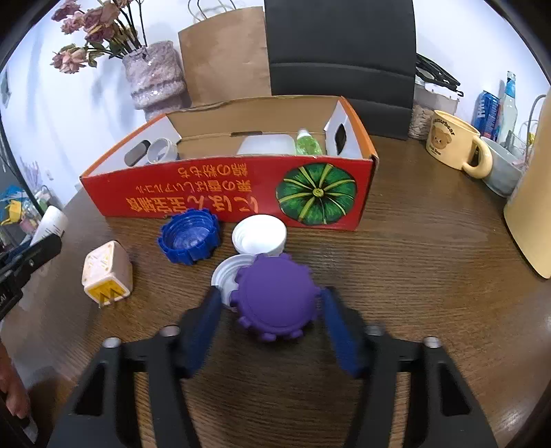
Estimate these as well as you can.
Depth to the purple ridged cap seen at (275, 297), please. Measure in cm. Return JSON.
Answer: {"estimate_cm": 11.0}
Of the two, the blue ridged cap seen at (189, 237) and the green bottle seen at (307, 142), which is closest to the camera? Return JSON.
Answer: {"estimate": "blue ridged cap"}
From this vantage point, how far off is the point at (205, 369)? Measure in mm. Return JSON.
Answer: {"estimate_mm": 107}
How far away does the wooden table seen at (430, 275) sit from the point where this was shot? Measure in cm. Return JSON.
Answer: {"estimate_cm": 13.2}
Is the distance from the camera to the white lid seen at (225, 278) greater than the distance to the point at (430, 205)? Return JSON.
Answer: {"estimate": false}
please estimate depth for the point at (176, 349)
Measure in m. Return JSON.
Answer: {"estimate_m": 0.066}
